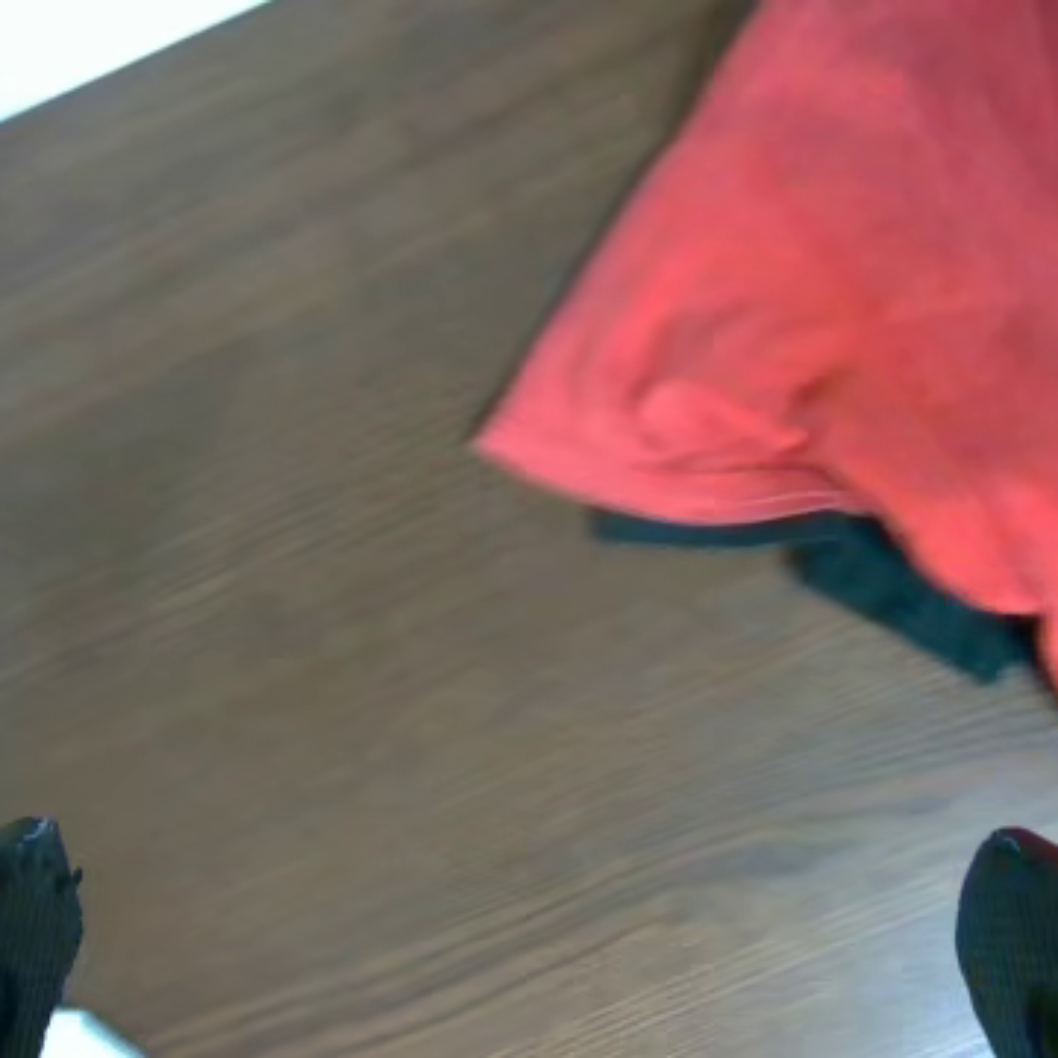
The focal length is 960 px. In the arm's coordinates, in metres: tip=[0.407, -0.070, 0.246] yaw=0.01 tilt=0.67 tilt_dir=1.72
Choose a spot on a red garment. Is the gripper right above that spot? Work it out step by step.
Red garment: at (1018, 295)
Spot straight below the gripper: (597, 788)
Error right in the picture ≈ 0.160 m
Error up in the picture ≈ 0.178 m
Picture right, in the arm's axes = (cos(yaw), sin(yaw)) = (cos(0.01), sin(0.01)) = (1.000, 0.010)
Picture up, in the arm's axes = (-sin(yaw), cos(yaw)) = (-0.010, 1.000)
Move = error right × picture right + error up × picture up = 0.160 × (1.000, 0.010) + 0.178 × (-0.010, 1.000) = (0.158, 0.180) m
New position = tip + move = (0.407, -0.070) + (0.158, 0.180) = (0.565, 0.110) m
Distance to move = √(0.158² + 0.180²) = 0.240 m
Lined up (within 0.02 m)? 0.240 ≥ 0.02, so no
